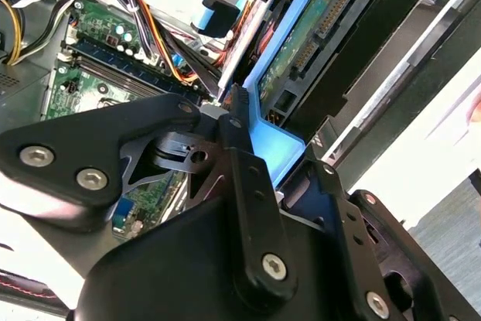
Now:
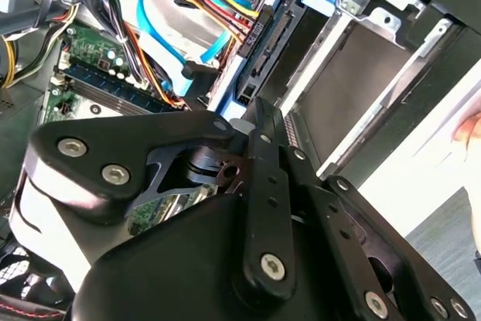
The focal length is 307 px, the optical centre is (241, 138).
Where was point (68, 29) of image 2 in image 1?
[76, 3]
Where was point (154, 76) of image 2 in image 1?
[165, 49]
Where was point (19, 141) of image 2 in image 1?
[25, 121]
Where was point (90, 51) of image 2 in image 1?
[98, 26]
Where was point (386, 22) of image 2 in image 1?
out of view
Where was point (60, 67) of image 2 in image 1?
[68, 42]
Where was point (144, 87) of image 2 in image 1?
[154, 63]
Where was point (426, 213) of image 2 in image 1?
[437, 199]
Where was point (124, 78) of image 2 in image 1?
[132, 55]
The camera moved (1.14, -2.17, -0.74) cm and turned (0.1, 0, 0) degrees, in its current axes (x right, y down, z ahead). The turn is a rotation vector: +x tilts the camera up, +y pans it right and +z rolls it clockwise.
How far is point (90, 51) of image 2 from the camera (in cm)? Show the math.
Match in image 1: (98, 26)
Lens distortion: small
Without the rotation = (98, 26) rotated by (-0.1, 0, 0) degrees = (98, 27)
Disparity in y = 27 - 51 = -24 px
Pixels from centre = 27 - 138 = -111 px
Depth = (focal length × move down - pixels from centre × move ahead) / disparity = (307 × (-2.17) - (-111) × (-0.74)) / (-24) = (-666.19 - 82.14) / (-24) = -748.33 / (-24) = 31.2 cm
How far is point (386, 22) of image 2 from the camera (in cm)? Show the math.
Match in image 1: out of view, so can't triangulate
Depth ≈ 15.7 cm
